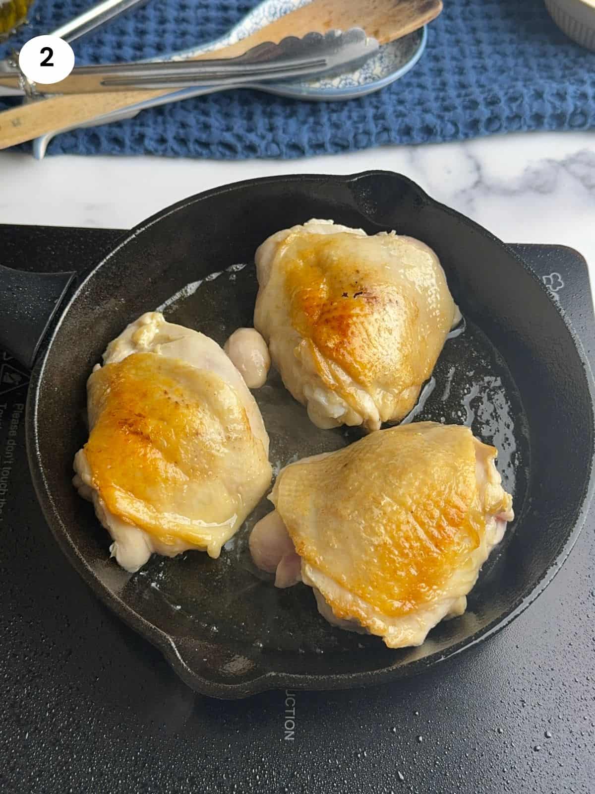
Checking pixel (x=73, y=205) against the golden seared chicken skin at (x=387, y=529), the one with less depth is the golden seared chicken skin at (x=387, y=529).
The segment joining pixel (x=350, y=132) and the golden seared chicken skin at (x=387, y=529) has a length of 29.9 centimeters.
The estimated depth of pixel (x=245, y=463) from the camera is 54.4 centimeters.
